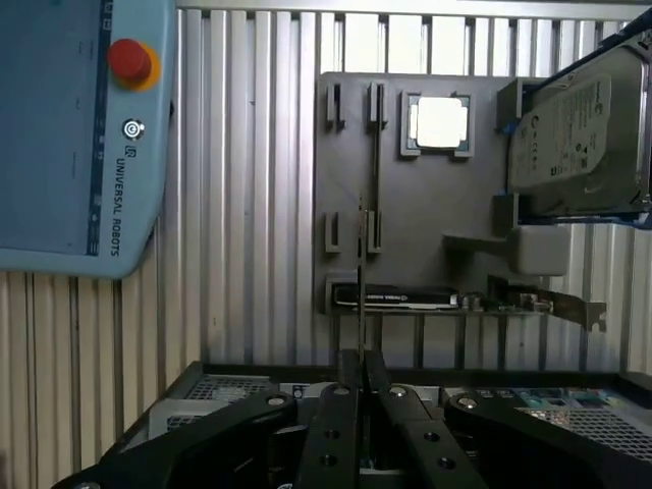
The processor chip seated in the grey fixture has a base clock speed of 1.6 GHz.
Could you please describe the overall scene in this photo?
A robot gripper points at a work surface of ribbed metal, where a grey fixture holds several computer parts. A light blue control pendant lies at the upper left, and an open case with perforated metal panels sits at the bottom, partly hidden by the gripper.
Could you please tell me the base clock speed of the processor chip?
1.6 GHz
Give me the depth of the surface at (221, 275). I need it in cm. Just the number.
36.7
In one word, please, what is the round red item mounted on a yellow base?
Button
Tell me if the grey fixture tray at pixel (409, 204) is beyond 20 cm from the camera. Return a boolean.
True
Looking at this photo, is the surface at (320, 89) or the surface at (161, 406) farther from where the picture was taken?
surface at (320, 89)
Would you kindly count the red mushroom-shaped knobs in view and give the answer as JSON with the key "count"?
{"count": 1}
